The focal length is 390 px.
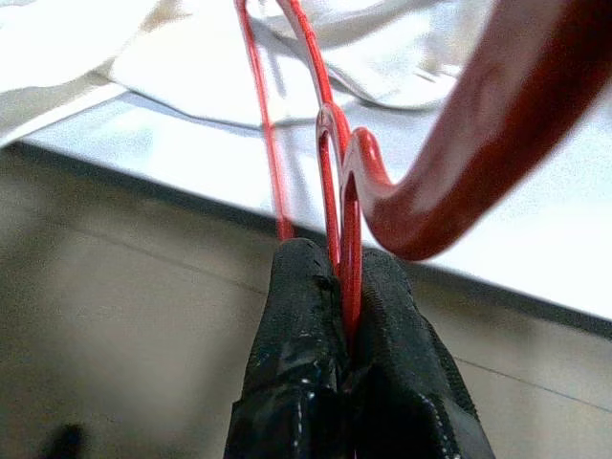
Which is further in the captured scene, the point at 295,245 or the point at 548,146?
the point at 295,245

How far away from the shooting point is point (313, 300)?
67mm

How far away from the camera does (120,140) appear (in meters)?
0.198

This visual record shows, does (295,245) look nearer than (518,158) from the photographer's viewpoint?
No

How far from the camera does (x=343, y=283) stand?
0.235 ft

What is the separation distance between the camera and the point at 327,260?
8.1 centimetres

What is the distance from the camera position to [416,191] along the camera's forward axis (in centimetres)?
6.6

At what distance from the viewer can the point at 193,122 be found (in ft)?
0.667

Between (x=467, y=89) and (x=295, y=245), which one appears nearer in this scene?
(x=467, y=89)

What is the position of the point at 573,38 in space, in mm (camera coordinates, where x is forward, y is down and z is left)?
(46, -23, -32)

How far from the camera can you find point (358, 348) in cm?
6.4

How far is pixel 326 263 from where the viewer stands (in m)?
0.079

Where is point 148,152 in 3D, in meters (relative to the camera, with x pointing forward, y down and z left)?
(0.194, -0.037, 0.079)

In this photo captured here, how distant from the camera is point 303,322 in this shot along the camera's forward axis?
0.062 meters

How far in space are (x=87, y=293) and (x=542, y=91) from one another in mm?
980

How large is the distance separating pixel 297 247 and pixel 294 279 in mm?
11

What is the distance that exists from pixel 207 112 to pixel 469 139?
0.172 meters

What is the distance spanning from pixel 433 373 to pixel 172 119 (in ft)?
0.620

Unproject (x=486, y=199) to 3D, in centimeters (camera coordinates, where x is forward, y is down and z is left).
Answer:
(5.9, -0.4, -2.8)

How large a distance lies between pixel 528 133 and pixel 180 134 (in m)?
0.179
